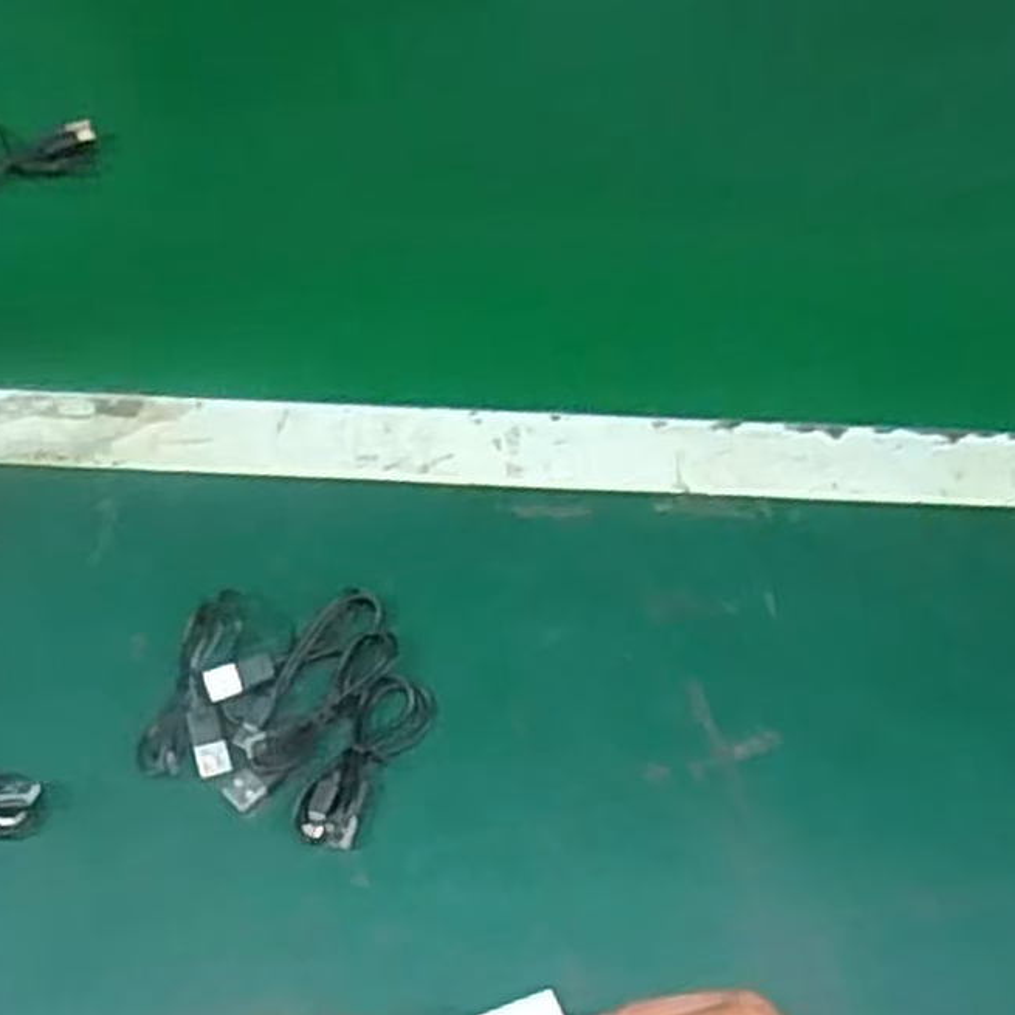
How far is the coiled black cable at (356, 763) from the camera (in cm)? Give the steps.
Edge pixels: (413, 680), (311, 846)
True size ≈ 7.6 cm
Size in the image = √((413 − 311)² + (846 − 680)²) = 195 px
Focal length ≈ 1230 px
Distance = focal length × true size / size in the image = 1230 × 7.6 / 195 = 47.9 cm
